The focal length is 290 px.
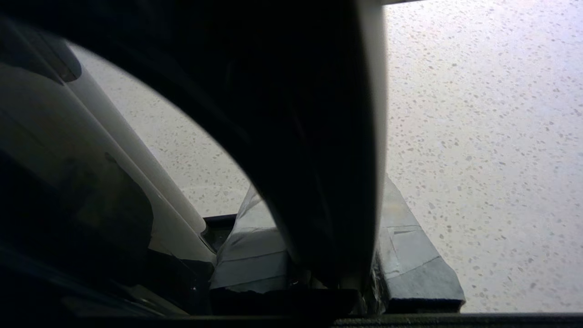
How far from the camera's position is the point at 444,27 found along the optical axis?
358mm

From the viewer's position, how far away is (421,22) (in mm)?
368

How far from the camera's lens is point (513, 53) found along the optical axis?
1.045ft

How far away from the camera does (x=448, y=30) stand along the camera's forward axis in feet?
1.162
